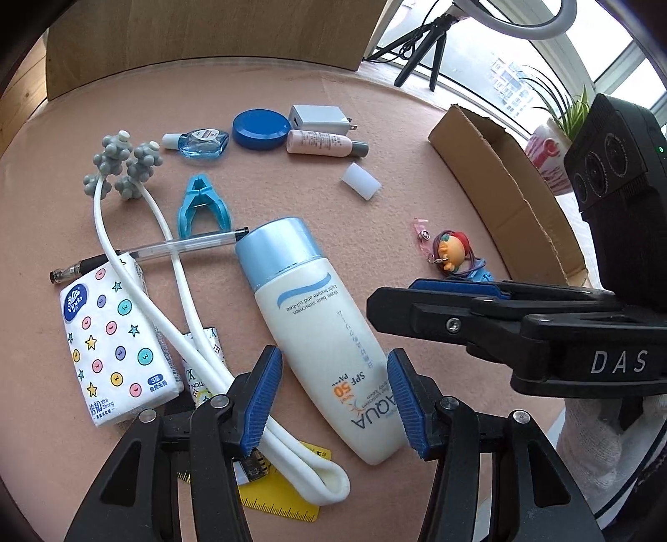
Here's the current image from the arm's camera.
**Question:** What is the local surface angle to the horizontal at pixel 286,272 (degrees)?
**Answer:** 19

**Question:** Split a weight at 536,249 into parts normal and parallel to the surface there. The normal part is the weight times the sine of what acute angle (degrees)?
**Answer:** 4

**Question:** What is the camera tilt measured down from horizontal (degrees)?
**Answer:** 59

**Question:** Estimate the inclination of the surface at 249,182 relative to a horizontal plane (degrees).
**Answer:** 0

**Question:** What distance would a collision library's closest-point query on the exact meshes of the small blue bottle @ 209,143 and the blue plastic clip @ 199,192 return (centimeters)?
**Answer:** 2

